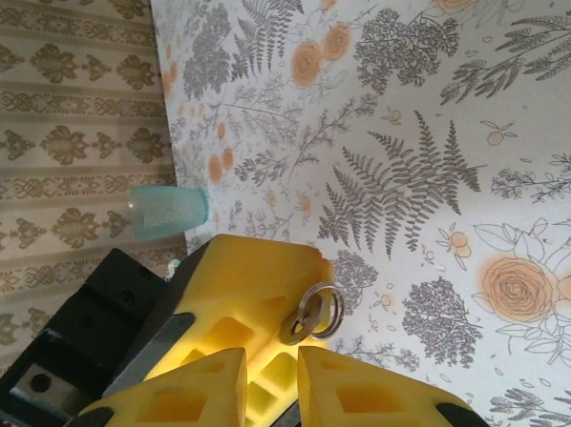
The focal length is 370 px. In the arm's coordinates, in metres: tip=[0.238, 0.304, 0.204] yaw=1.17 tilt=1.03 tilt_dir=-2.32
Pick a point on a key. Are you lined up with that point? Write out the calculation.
Key: at (296, 328)
Where the gripper would land if lowered vertically: (295, 358)
Offset right in the picture ~ -0.004 m
Offset up in the picture ~ 0.006 m
Picture right, in the arm's axes = (cos(yaw), sin(yaw)) = (cos(1.17), sin(1.17)) = (0.390, 0.921)
Picture up, in the arm's axes = (-sin(yaw), cos(yaw)) = (-0.921, 0.390)
Move = offset right * picture right + offset up * picture up = -0.004 * (0.390, 0.921) + 0.006 * (-0.921, 0.390) = (-0.007, -0.001) m
New position = tip + move = (0.238, 0.304) + (-0.007, -0.001) = (0.231, 0.303) m
Length of the move = sqrt((-0.007)**2 + (-0.001)**2) = 0.007 m
Lined up (within 0.02 m)? 0.007 < 0.02, so yes
